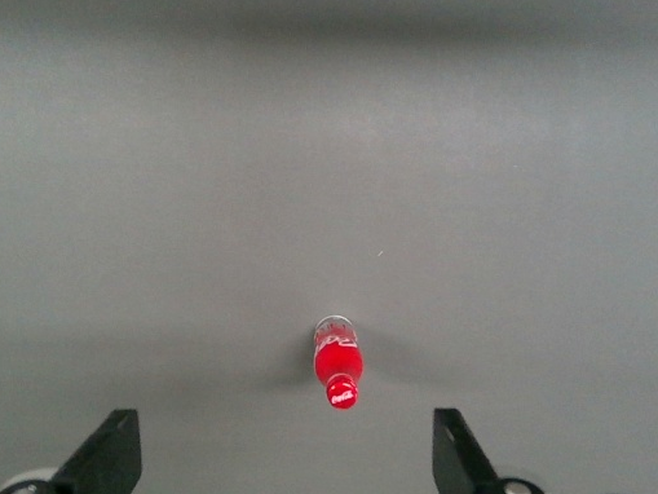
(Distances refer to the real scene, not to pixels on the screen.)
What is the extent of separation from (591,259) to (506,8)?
31.3 centimetres

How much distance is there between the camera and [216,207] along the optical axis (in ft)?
2.008

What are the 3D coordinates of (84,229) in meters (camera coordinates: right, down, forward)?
(-0.294, -0.021, 0.610)

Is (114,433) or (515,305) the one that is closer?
(114,433)

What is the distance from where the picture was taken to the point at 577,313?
0.648 metres

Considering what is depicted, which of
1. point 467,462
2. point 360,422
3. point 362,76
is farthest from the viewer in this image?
point 360,422

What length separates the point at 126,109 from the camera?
0.591 metres

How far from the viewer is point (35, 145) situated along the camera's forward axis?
1.948ft

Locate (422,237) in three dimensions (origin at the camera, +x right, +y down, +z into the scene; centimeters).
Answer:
(11.3, -1.2, 62.7)

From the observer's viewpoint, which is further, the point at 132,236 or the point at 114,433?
the point at 132,236

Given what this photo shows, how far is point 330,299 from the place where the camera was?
2.078 feet

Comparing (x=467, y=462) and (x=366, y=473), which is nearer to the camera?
(x=467, y=462)

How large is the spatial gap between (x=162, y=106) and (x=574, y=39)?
1.579 feet

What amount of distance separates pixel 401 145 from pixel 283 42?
0.594 feet

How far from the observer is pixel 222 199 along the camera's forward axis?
61.1 centimetres

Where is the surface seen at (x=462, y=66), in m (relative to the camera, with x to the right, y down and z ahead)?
(0.154, -0.209, 0.599)

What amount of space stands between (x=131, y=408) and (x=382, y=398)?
0.327 meters

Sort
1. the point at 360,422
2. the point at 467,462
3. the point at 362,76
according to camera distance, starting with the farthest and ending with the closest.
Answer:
the point at 360,422 > the point at 362,76 > the point at 467,462

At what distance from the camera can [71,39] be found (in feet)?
1.892

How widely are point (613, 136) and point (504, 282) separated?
0.211 metres

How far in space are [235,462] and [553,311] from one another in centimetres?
44.6

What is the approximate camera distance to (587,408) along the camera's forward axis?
0.674 metres

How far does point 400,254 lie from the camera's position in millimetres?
629
